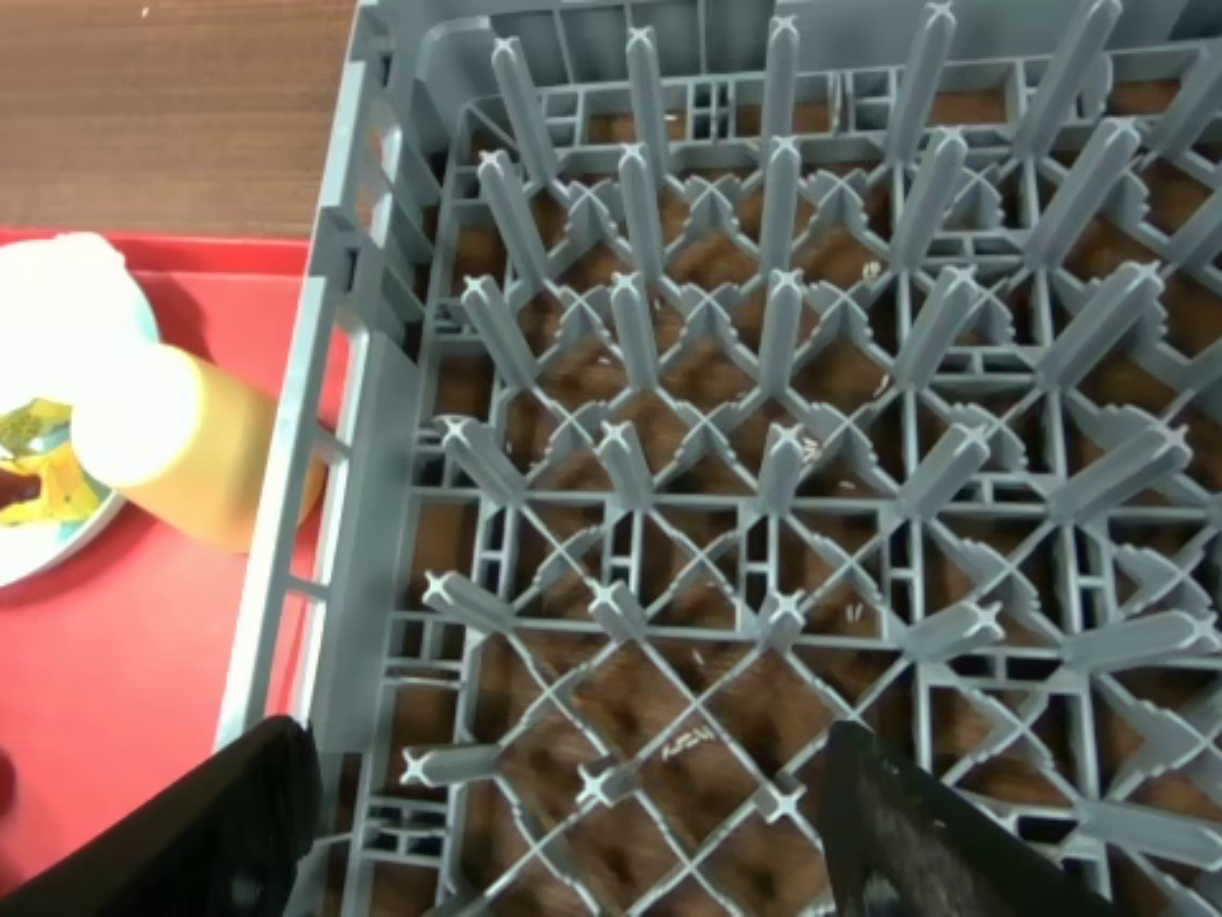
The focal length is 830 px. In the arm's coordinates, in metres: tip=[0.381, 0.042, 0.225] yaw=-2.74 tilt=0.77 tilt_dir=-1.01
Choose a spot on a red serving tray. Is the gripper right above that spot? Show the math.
Red serving tray: pixel (62, 671)
Spot straight below the gripper: (656, 747)
Error right in the image ≈ -0.267 m
Error up in the image ≈ 0.029 m
Image right, in the arm's axes = (cos(yaw), sin(yaw)) = (cos(-2.74), sin(-2.74)) = (-0.920, -0.391)
Image up, in the arm's axes = (-sin(yaw), cos(yaw)) = (0.391, -0.920)
Move = error right · image right + error up · image up = -0.267 · (-0.920, -0.391) + 0.029 · (0.391, -0.920) = (0.257, 0.078) m
New position = tip + move = (0.381, 0.042) + (0.257, 0.078) = (0.638, 0.120) m
Length of the move = √(0.257² + 0.078²) = 0.269 m
Lined up (within 0.02 m)? 0.269 ≥ 0.02, so no
